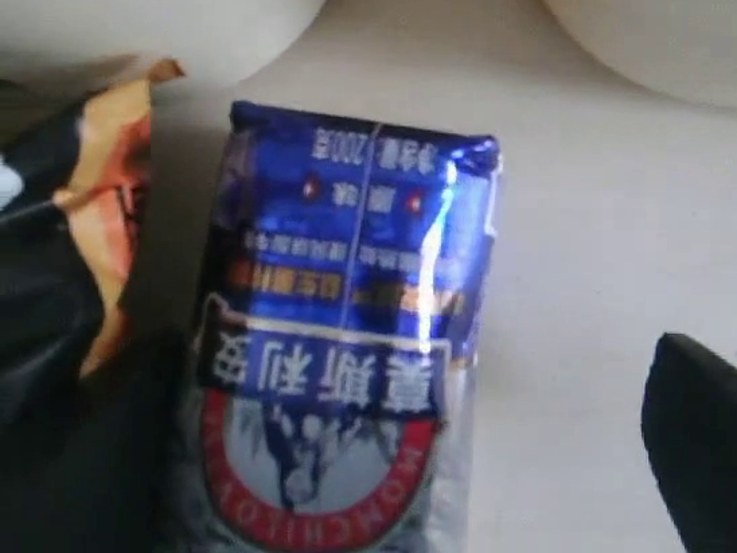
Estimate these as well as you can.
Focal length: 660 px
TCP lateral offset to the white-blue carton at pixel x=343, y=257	1 cm left
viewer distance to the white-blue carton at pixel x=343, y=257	10 cm
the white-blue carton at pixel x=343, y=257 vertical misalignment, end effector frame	3 cm up
